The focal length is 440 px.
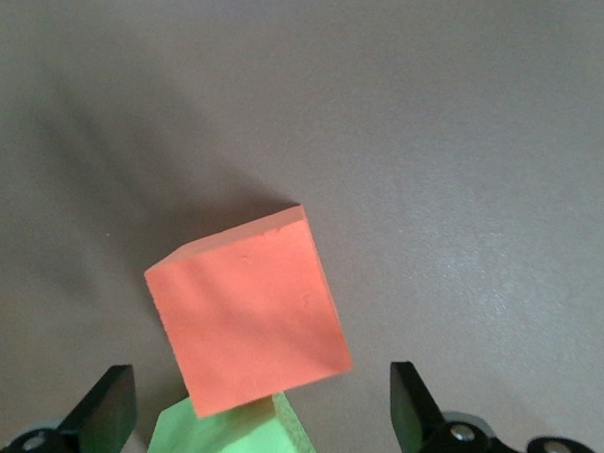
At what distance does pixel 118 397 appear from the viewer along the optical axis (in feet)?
0.444

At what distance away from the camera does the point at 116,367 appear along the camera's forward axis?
14.3cm

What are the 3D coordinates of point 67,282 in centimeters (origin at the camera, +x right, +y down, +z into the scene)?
(-11.7, 2.8, 21.5)

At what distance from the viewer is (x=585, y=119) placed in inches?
8.50

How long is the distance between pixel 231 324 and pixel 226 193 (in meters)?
0.076

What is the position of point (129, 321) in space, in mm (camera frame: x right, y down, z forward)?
(-87, 48, 218)

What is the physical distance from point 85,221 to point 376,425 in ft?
0.593

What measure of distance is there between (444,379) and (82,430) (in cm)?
17.5

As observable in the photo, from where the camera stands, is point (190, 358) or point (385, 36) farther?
point (385, 36)

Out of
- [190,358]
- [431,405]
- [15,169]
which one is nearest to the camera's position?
[431,405]

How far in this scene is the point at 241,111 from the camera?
20.9 centimetres

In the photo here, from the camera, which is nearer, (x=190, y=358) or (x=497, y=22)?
(x=190, y=358)

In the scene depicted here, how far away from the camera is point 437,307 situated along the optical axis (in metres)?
0.223

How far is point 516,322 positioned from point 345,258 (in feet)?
0.311

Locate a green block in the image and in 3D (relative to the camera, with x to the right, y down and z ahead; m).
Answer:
(234, 442), at (-0.025, 0.080, 0.163)

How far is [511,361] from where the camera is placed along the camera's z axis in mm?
227

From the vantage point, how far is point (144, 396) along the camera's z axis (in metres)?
0.223

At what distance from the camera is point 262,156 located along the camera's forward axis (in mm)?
211
